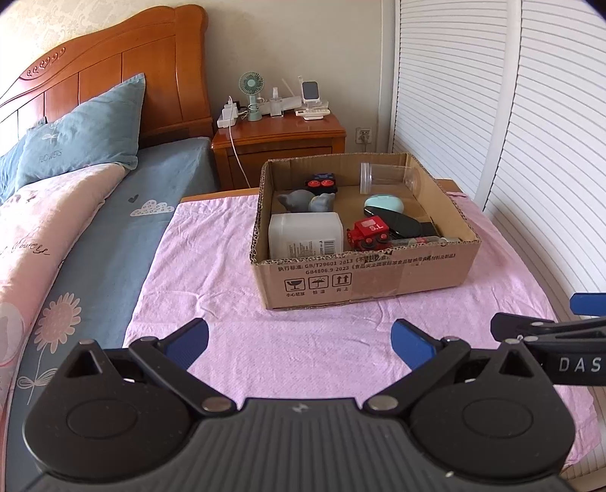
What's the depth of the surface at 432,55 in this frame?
0.733 metres.
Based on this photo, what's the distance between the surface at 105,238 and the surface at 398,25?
1.364 metres.
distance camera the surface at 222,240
0.408 metres.
